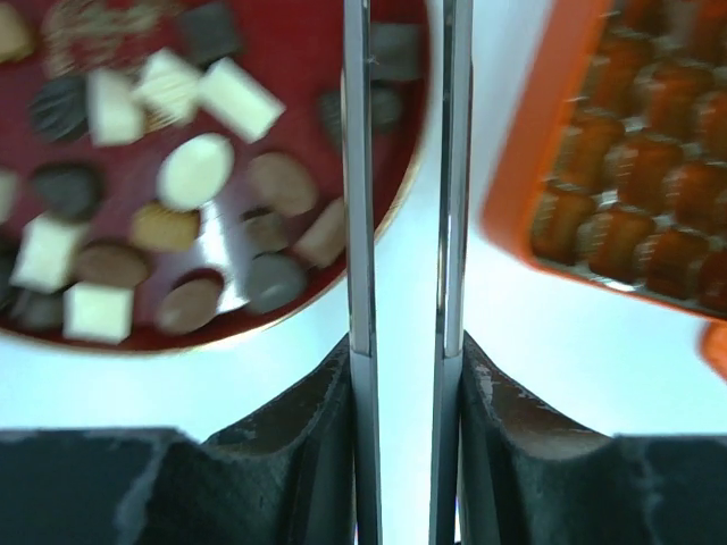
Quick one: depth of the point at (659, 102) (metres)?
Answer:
It's 0.273 metres away.
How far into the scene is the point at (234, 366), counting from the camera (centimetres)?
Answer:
30.9 centimetres.
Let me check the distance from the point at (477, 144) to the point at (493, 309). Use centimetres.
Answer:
Looks like 10.8 centimetres.
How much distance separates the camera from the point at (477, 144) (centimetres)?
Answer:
About 29.1 centimetres.
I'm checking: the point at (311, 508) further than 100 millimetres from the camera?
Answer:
no
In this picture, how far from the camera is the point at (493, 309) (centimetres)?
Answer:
Roughly 32.2 centimetres.
